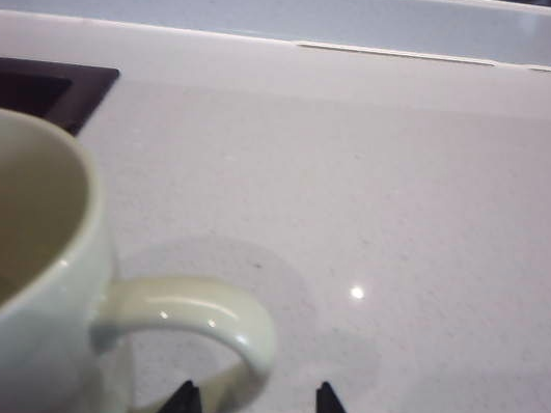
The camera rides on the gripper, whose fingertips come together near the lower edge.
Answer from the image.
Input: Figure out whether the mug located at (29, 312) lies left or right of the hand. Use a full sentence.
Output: Measured against the claw, the mug located at (29, 312) lies left.
